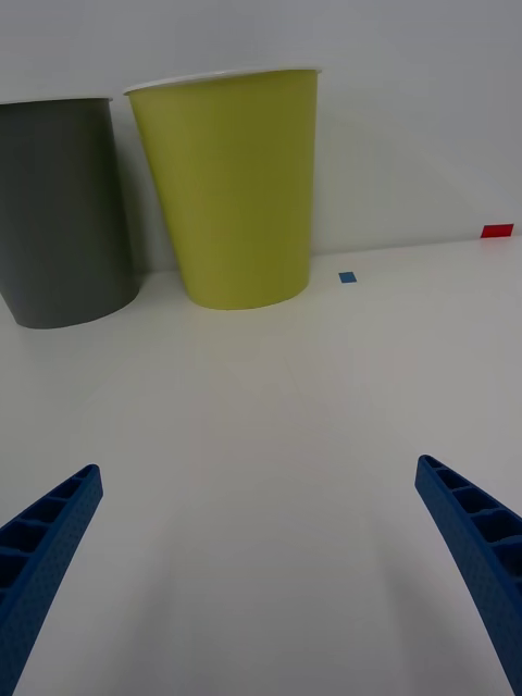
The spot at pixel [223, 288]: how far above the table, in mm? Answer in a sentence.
Its height is 27 mm.
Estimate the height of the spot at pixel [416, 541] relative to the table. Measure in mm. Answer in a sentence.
Its height is 0 mm.
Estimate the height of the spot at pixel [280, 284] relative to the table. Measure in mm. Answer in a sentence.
Its height is 21 mm.
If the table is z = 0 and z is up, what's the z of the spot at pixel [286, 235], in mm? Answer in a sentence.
Its height is 76 mm.
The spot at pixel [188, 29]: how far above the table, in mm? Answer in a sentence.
Its height is 292 mm.
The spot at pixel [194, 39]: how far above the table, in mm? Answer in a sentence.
Its height is 282 mm.
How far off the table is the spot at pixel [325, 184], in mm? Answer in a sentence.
Its height is 100 mm.
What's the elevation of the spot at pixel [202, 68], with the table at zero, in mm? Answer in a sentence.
Its height is 253 mm.
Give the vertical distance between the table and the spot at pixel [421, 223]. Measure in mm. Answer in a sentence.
Its height is 31 mm.
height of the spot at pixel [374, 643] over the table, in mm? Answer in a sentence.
Its height is 0 mm.
